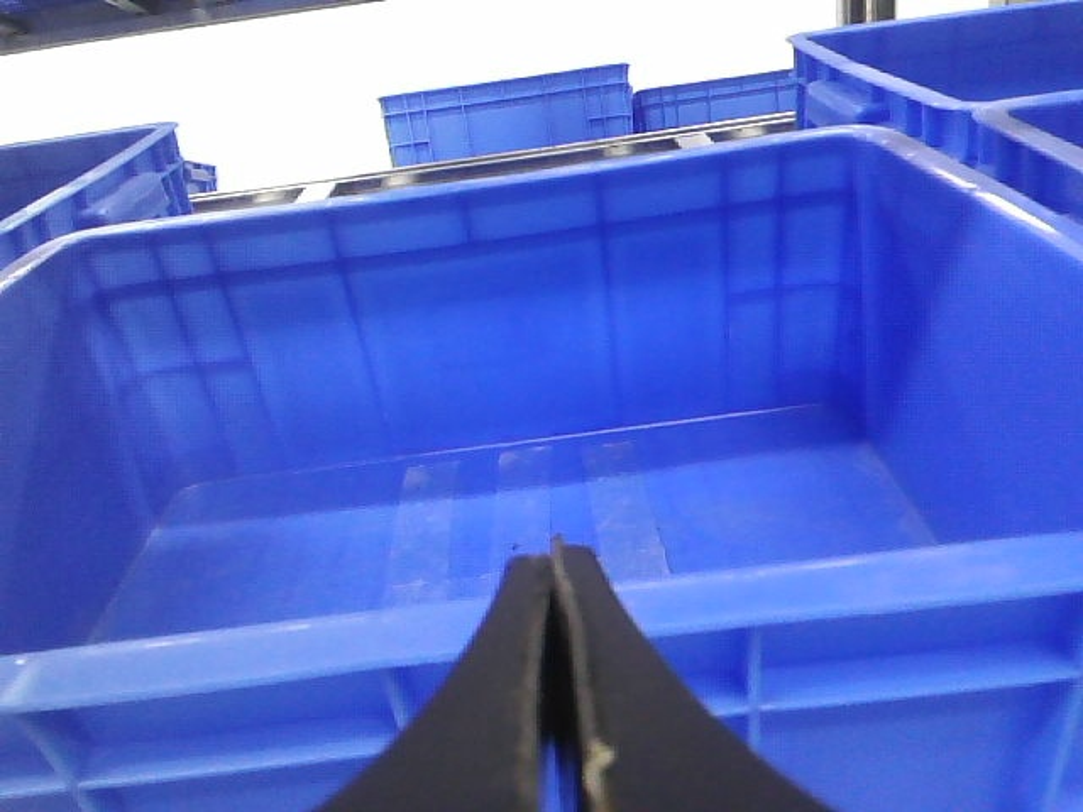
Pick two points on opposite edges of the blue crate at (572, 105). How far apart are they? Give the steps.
Physical size ~ 38.9 cm
Opposite edges: (388, 132), (629, 98)
Size in pixels = sqrt((629 - 388)**2 + (132 - 98)**2) = 243 px
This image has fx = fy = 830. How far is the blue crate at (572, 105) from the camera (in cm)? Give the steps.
Distance from the camera = focal length * physical size / size in pixels = 830 * 38.9 / 243 = 132.9 cm
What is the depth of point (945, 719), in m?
0.178
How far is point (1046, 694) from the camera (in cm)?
17.2
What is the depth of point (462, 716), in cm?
7.5
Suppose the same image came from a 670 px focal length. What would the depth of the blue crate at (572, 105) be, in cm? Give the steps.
Distance from the camera = focal length * physical size / size in pixels = 670 * 38.9 / 243 = 107.3 cm
